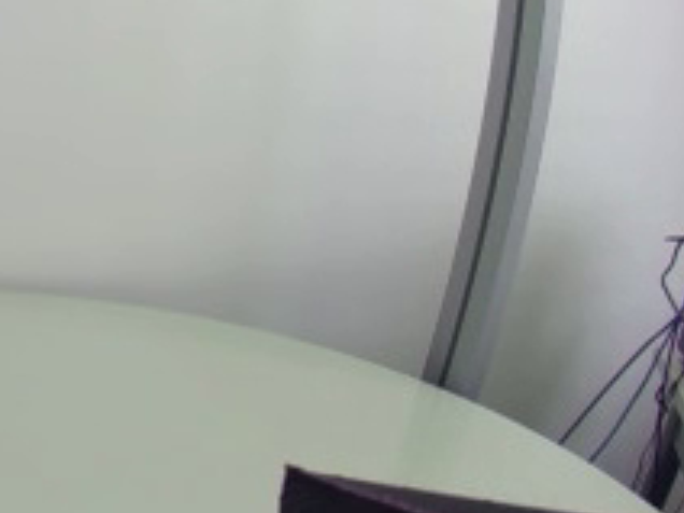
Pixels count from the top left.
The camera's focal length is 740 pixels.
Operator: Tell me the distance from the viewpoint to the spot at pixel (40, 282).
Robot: The depth is 30.0 inches.
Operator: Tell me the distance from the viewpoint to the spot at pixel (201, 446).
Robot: The depth is 19.9 inches.
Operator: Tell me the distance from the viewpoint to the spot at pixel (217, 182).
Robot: The depth is 33.0 inches.
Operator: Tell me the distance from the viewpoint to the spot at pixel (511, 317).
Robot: The depth is 46.0 inches.
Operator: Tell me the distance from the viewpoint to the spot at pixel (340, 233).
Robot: The depth is 37.1 inches.
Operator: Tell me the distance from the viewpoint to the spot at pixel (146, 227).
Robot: The depth is 31.9 inches.
